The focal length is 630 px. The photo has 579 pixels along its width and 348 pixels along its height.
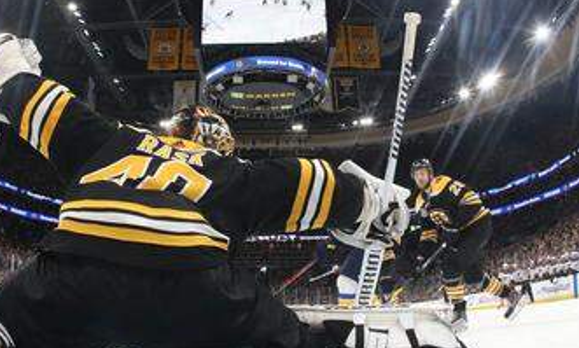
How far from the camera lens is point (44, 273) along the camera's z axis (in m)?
1.61

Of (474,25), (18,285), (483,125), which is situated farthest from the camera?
(483,125)

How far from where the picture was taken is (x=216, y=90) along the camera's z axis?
31.5ft

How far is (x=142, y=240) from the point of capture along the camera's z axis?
1541 millimetres

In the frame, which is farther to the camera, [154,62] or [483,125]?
[483,125]

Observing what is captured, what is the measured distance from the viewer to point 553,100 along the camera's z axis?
17.5 metres

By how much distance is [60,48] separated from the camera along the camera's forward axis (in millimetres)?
15801

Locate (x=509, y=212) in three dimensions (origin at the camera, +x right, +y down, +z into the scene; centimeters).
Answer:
(708, 123, 2036)

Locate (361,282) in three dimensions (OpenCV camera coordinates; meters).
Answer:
(0.33, 0.50, 2.94)

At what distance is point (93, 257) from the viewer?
5.10 feet

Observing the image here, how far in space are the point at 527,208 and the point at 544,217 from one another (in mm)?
1305

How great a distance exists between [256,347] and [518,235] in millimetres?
18635

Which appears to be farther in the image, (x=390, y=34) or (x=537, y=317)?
(x=390, y=34)

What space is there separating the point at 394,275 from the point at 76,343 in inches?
213

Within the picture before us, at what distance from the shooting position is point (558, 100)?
1741cm

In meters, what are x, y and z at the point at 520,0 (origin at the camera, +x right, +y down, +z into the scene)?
(5.25, -3.94, 14.28)

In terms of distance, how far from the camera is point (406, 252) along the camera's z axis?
22.0 feet

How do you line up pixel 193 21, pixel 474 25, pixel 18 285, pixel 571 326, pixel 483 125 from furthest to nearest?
pixel 483 125, pixel 474 25, pixel 193 21, pixel 571 326, pixel 18 285

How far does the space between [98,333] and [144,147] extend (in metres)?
0.50

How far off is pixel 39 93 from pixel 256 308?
2.84 ft

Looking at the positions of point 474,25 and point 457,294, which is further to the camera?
point 474,25

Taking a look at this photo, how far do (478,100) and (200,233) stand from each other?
18414mm

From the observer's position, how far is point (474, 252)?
5.45 metres
